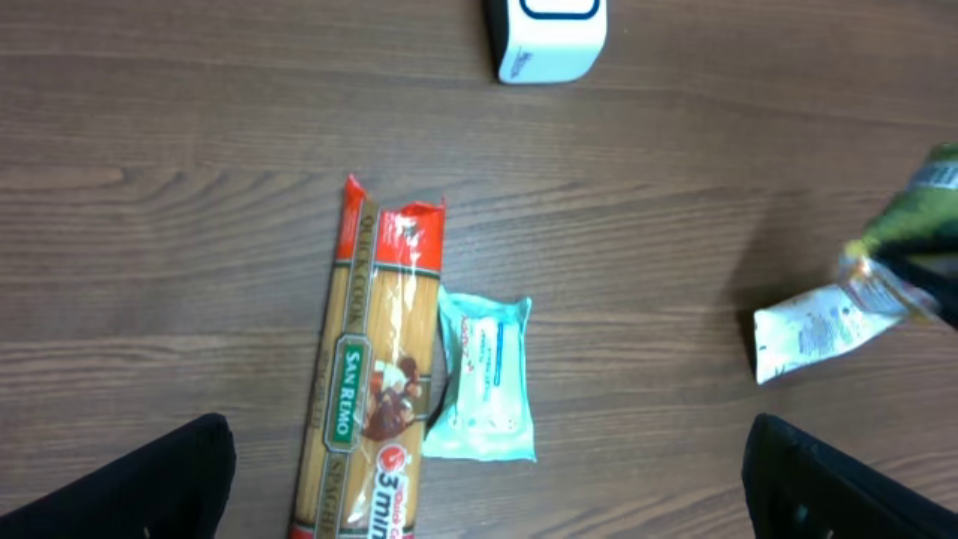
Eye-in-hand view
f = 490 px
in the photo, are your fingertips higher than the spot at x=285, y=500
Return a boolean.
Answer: True.
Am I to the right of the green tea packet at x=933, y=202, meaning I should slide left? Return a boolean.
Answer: false
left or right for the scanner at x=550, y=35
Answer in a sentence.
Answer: Compared with the jaws, the scanner at x=550, y=35 is off to the right.
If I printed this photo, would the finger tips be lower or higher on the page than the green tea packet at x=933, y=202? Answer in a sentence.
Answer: In the photo, the finger tips appear lower than the green tea packet at x=933, y=202.
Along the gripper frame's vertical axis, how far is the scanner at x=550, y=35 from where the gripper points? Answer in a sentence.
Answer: The up/down offset of the scanner at x=550, y=35 from the tool axis, in the gripper's own frame, is 7.1 centimeters up.
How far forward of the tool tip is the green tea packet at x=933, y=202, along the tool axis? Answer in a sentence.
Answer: Looking down the gripper's axis, the fingertips are behind the green tea packet at x=933, y=202 by 24.1 centimeters.
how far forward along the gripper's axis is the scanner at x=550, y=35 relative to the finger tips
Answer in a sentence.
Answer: The approach-axis offset between the TCP and the scanner at x=550, y=35 is 36.8 centimeters.
